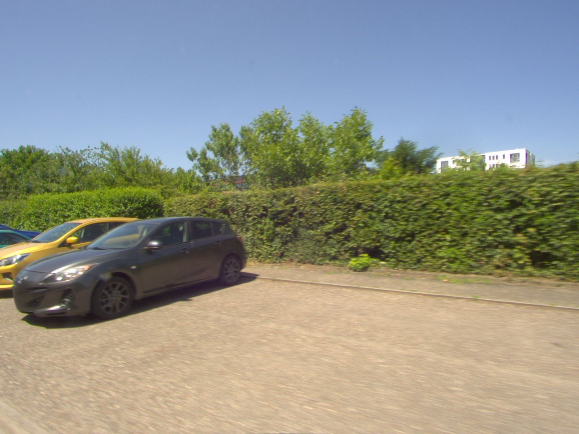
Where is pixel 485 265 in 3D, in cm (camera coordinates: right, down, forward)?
(399, 95, 729)

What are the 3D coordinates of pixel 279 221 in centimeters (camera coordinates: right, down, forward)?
(-29, 12, 1001)

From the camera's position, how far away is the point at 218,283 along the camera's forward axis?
25.5 ft

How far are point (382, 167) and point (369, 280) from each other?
3096 millimetres

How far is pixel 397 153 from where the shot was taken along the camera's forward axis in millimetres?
9642

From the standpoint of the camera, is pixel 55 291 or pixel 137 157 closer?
pixel 55 291

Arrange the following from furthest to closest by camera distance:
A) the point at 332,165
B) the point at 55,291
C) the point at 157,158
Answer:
the point at 157,158
the point at 332,165
the point at 55,291

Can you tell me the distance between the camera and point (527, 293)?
6.05 meters

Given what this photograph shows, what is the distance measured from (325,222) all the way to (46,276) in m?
6.33

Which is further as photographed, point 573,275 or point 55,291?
point 573,275

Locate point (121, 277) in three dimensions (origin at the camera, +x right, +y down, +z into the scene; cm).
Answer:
(-260, 90, 542)

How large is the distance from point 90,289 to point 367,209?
5959mm

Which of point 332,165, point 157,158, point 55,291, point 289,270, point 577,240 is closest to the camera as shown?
point 55,291

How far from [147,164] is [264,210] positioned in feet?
42.4

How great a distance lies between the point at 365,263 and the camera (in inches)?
331

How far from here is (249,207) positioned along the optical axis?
10649mm

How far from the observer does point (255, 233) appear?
407 inches

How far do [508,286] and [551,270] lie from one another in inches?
35.4

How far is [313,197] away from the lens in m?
9.19

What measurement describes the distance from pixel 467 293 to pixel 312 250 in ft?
13.2

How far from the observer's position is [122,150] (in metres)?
21.7

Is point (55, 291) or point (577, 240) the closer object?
point (55, 291)

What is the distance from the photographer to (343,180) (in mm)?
10767
